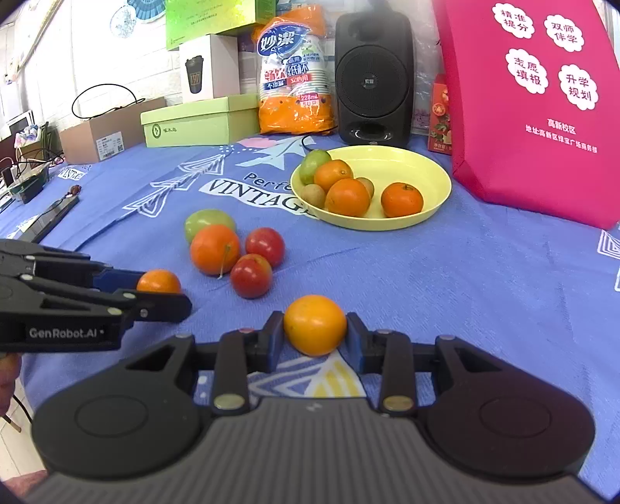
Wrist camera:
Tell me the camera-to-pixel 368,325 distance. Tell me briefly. It's about 17.6 cm away.
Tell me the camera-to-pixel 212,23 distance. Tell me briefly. It's about 44.0 cm away.
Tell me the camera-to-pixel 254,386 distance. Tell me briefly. It's about 13.6 cm away.
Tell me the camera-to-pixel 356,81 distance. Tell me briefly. It's about 39.4 cm away.
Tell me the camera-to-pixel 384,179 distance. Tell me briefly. It's about 34.1 cm away.
